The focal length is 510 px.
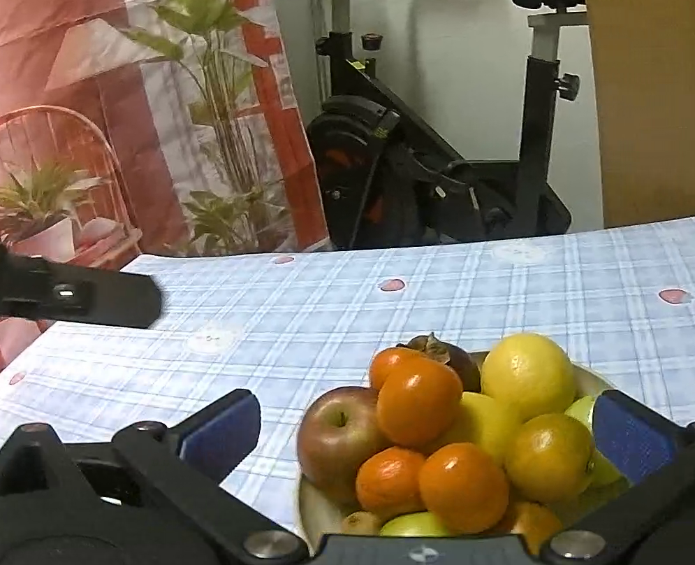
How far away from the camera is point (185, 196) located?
117.3 cm

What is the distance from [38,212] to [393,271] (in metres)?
0.809

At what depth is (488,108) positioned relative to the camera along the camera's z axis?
1.369 m

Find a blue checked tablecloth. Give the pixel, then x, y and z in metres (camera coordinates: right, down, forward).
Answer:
[671,335], at (0.244, 0.043, 0.341)

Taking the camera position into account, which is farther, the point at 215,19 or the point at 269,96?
the point at 269,96

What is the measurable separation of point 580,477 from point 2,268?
24.0 cm

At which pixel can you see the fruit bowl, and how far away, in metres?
(588, 380), 0.290 metres

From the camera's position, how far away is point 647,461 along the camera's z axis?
0.089 m

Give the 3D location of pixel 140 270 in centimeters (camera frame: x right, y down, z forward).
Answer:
(-31.8, -1.6, 75.7)

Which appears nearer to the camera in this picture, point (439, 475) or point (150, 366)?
point (439, 475)

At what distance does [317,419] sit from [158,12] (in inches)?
42.40

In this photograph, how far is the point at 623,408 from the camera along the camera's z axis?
103mm

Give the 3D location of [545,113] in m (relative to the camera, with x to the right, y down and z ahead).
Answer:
(0.392, -0.341, 0.958)

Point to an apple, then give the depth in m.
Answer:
[338, 441], 0.268 m

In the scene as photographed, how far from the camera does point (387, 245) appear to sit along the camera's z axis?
1477 mm

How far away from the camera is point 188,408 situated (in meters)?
0.421

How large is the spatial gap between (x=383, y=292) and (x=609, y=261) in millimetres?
225

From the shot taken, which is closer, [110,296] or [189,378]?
[110,296]

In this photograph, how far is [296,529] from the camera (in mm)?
285

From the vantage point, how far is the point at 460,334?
1.381 feet

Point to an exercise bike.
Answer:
(427, 153)
